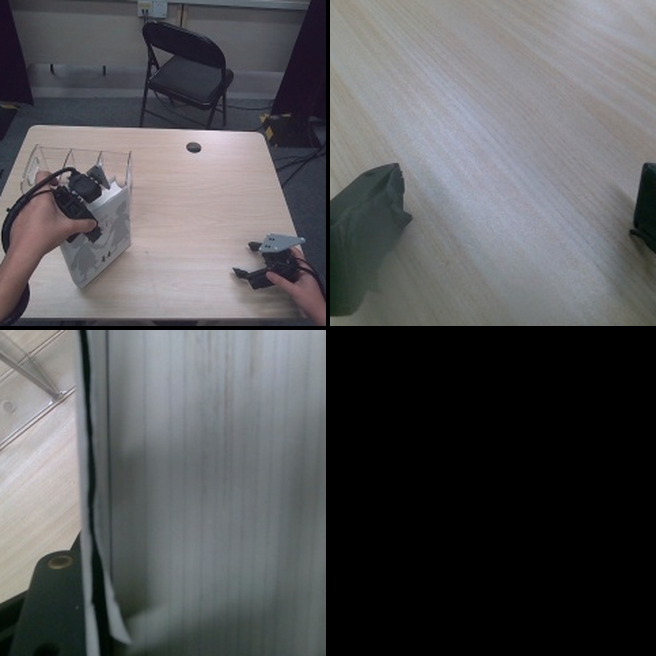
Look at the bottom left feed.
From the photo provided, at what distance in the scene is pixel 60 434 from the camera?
0.855ft

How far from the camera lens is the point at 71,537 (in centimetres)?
27.3

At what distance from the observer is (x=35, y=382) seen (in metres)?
0.25

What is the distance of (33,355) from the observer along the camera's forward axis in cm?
25.1

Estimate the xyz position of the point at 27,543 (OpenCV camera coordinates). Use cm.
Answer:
(-12.5, 4.7, 26.9)

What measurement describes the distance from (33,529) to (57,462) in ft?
0.22

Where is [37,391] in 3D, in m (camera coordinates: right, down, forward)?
(-0.110, -0.088, 0.254)

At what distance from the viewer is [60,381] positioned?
255 millimetres

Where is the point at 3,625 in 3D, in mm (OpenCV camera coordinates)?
(-36, 30, 65)

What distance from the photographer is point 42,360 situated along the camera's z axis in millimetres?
252

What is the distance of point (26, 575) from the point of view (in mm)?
273

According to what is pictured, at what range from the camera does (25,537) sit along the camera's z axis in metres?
0.27

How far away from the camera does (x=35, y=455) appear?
26.1 centimetres
